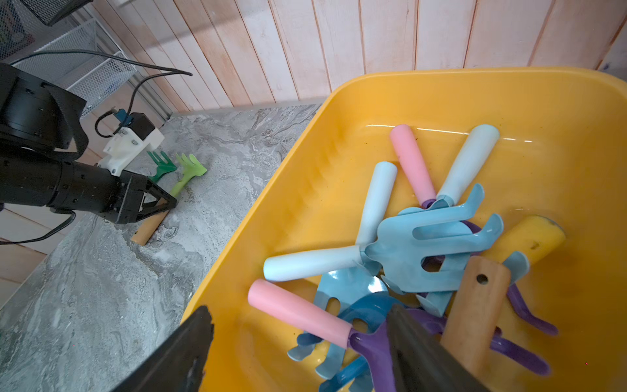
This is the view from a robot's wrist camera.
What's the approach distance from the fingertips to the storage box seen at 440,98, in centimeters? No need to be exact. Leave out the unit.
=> 21
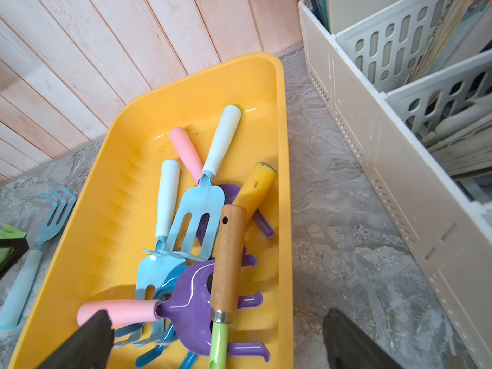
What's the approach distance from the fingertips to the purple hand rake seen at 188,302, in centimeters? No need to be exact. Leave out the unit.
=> 8
